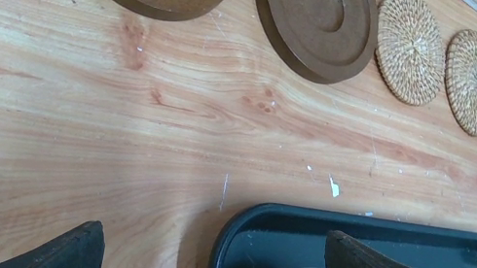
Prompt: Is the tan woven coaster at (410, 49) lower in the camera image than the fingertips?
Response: no

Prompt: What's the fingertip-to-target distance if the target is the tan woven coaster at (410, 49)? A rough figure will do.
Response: 272 mm

